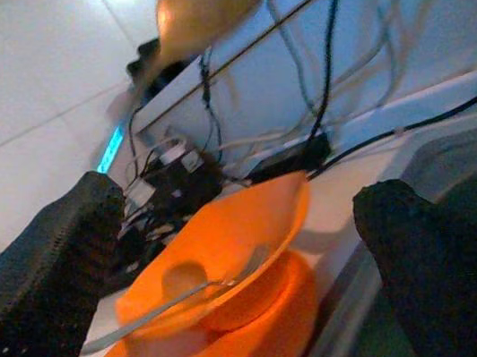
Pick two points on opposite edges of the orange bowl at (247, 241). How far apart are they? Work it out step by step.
Actual size ≈ 15.6 cm
Edges: (161, 336), (306, 178)
Apparent size = √((306 - 161)² + (336 - 178)²) = 214 px
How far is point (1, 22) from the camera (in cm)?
78.3
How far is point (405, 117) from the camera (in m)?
0.414
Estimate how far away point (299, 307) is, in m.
0.242
